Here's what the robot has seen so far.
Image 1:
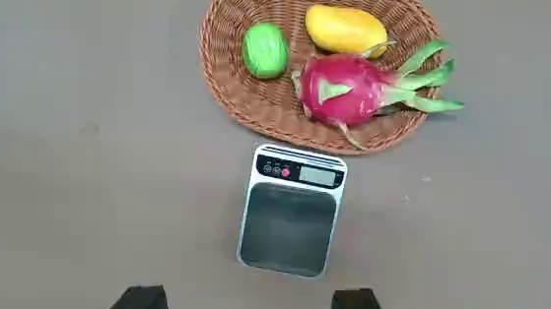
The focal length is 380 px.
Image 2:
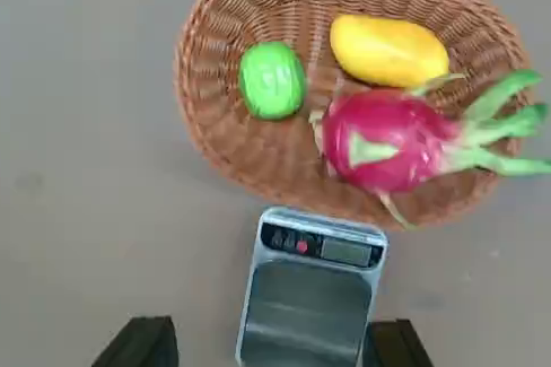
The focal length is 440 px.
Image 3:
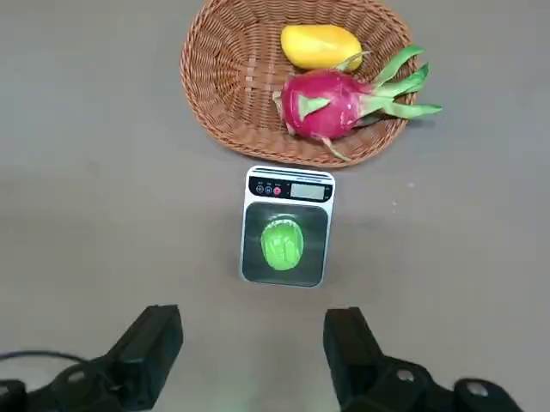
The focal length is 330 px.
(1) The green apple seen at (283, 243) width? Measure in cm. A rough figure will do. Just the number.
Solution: 7
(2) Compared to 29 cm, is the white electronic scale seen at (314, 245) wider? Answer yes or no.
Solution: No
